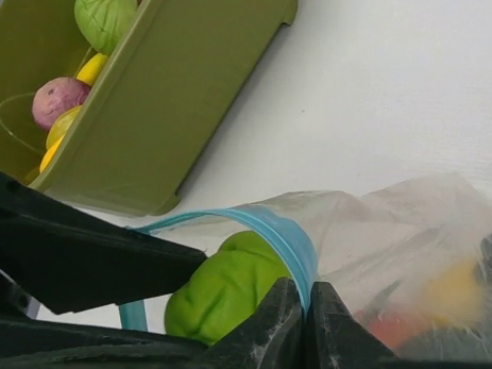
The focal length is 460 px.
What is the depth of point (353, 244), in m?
0.392
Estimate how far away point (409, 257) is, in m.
0.368
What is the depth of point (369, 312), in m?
0.339
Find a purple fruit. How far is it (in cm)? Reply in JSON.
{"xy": [62, 95], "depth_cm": 54.5}
